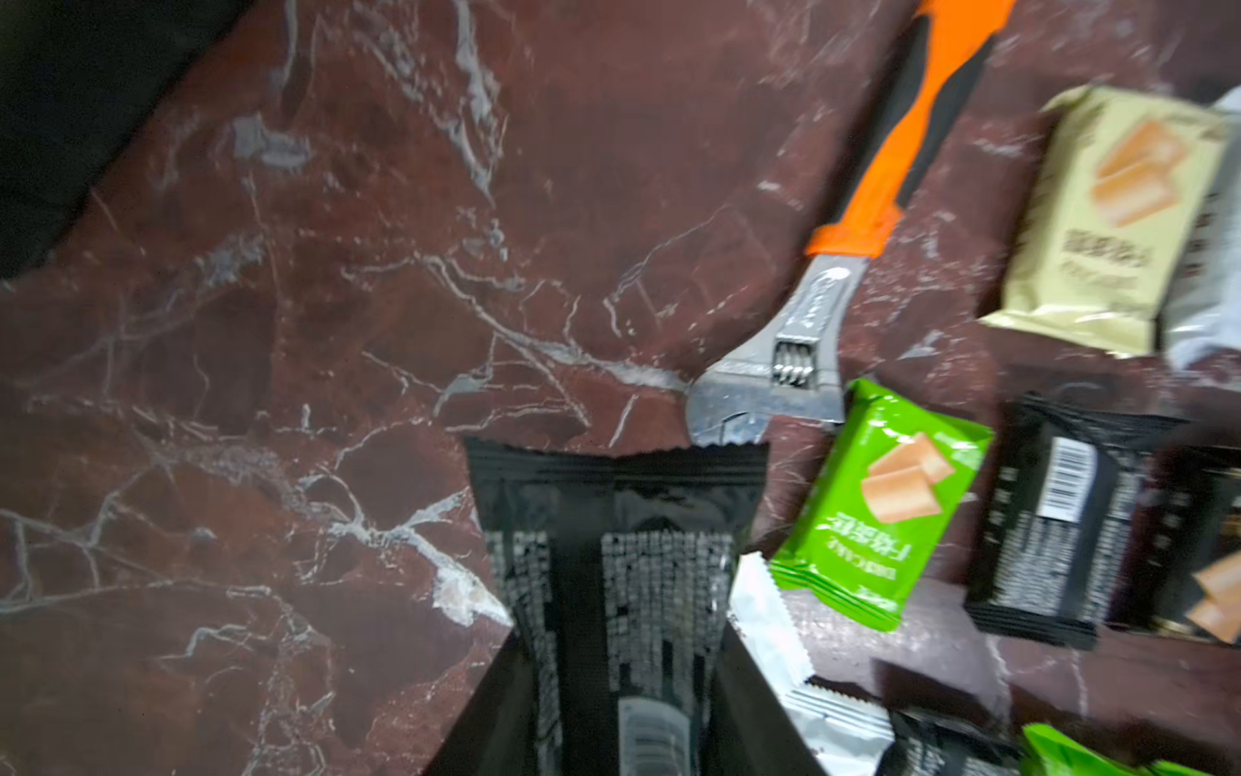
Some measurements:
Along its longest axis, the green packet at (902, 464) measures 7.5 centimetres.
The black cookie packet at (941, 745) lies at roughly 16.3 centimetres from the camera.
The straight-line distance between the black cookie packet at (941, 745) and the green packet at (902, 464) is 10.2 centimetres.
